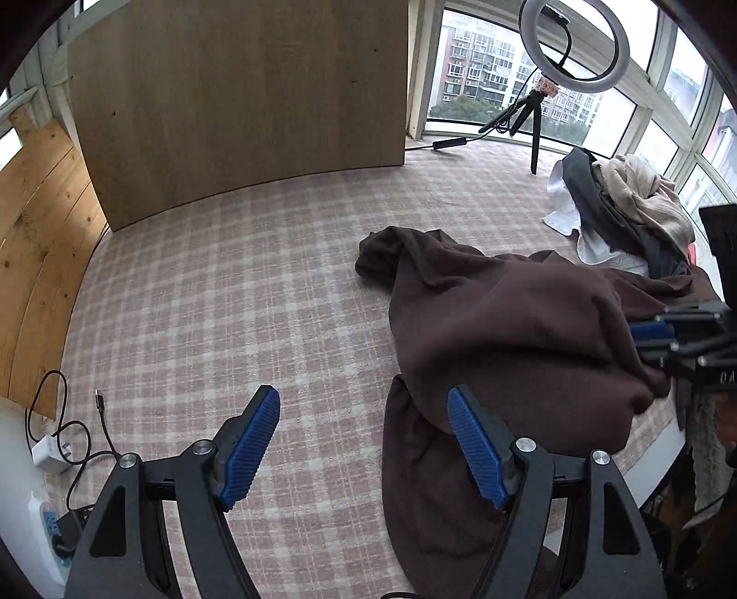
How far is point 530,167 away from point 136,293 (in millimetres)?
763

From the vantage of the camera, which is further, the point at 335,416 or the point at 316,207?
the point at 316,207

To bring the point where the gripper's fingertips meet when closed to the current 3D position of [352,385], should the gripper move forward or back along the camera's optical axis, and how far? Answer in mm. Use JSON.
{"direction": "forward", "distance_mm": 115}

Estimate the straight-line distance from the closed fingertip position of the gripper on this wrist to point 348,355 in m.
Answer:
0.131

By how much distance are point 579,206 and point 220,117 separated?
1.875 ft

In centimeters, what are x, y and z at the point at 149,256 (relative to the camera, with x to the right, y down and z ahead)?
(-31.0, -7.6, 31.6)

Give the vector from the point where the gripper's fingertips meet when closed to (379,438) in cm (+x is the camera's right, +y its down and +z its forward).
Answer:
(1.3, 7.4, 9.2)

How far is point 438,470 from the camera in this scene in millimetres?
191

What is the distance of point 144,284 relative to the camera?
0.292 meters

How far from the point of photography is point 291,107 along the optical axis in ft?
1.048

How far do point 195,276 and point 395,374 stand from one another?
0.852 ft

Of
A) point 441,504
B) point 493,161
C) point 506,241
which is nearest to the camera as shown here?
point 441,504

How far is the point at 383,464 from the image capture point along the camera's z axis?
0.673 feet

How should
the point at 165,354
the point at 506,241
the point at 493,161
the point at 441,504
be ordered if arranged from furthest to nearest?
1. the point at 493,161
2. the point at 506,241
3. the point at 165,354
4. the point at 441,504

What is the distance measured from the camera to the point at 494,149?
1.704 feet

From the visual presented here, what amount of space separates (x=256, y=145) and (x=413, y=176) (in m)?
0.251

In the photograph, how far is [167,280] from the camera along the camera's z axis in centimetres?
29.6

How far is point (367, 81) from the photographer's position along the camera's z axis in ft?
1.027

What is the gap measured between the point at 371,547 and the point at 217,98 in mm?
545

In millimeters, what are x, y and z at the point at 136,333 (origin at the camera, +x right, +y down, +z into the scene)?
(-274, 28, 257)

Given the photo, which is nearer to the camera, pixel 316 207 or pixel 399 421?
pixel 399 421

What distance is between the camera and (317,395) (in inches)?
9.44

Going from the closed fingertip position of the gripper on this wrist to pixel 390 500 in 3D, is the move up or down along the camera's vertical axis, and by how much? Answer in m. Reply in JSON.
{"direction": "down", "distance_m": 0.117}

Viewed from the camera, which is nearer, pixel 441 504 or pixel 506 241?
pixel 441 504

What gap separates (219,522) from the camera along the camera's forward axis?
4.4 cm

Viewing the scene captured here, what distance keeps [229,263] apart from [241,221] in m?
0.076

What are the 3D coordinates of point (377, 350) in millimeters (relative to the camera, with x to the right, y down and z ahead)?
(12, 38, 264)
